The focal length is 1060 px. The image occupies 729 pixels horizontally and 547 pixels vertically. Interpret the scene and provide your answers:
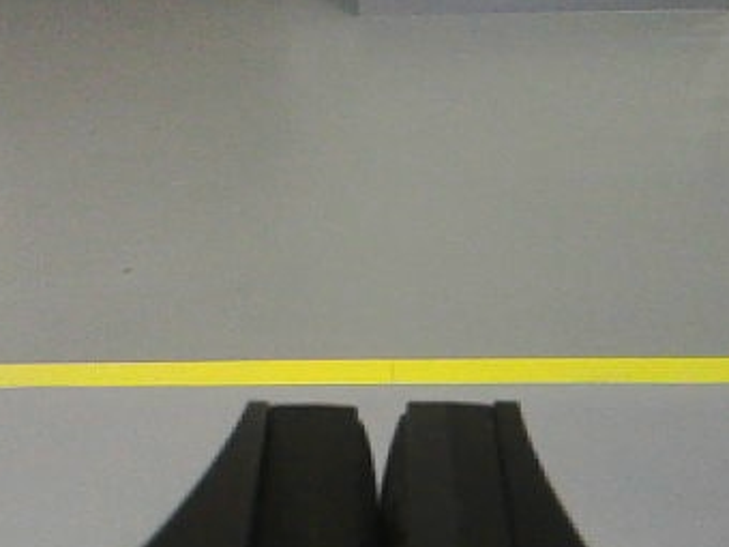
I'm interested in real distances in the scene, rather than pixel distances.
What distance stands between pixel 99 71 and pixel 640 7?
4.392 ft

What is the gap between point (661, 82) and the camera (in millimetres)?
2274

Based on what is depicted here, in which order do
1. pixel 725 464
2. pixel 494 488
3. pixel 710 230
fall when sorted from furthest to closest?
pixel 710 230, pixel 725 464, pixel 494 488

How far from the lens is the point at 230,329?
5.325 feet

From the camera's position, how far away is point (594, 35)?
8.198ft

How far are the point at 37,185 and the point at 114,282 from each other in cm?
39.7

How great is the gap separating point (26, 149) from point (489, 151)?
931 millimetres

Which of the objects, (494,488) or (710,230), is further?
(710,230)

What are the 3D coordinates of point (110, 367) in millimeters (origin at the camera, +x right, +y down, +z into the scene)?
(-368, 136, 1561)

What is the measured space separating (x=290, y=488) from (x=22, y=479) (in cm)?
136.9

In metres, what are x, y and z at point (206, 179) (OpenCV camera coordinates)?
(-0.299, -0.179, 2.010)

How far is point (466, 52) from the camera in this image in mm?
2460

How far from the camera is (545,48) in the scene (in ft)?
8.039

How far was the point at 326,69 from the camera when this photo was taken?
2.413 meters

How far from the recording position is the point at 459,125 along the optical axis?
2.151 metres

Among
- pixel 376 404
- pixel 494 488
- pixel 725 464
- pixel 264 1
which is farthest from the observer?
pixel 264 1

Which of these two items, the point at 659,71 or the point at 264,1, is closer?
the point at 659,71

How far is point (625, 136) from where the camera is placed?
2071 millimetres

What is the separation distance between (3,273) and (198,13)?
3.914 feet

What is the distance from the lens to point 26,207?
6.420 feet

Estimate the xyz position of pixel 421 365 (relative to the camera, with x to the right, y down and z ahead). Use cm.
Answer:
(8.1, 13.2, 152.7)

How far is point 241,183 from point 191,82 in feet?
1.645
